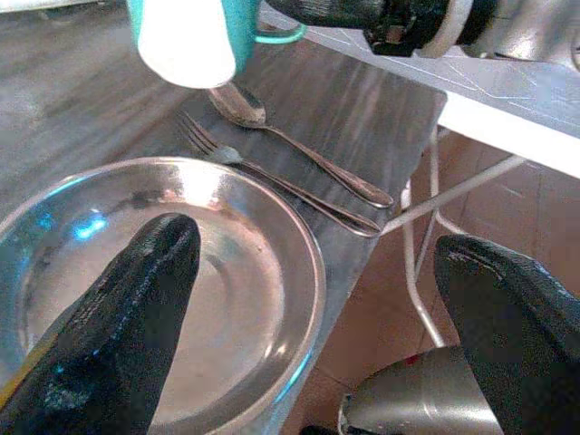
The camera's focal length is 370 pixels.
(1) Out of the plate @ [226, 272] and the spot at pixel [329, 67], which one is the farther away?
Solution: the spot at pixel [329, 67]
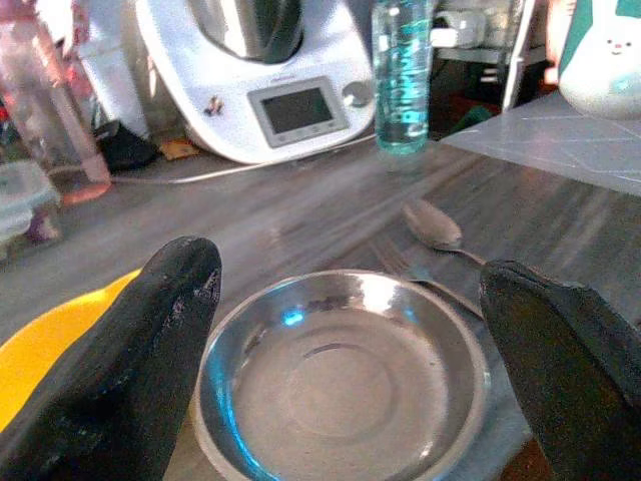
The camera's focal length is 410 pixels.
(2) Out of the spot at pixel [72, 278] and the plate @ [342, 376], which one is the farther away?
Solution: the spot at pixel [72, 278]
